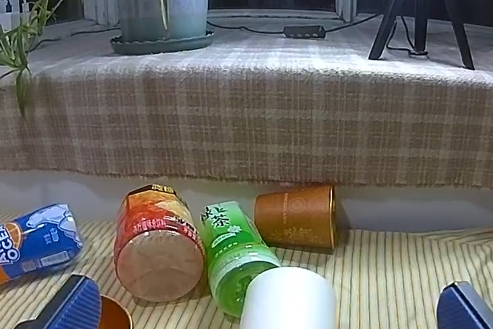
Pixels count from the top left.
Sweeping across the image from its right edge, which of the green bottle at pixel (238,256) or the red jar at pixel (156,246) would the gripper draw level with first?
the green bottle
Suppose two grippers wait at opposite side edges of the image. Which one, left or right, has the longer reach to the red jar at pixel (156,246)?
right
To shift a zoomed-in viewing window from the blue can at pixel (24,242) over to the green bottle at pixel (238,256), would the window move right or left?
right
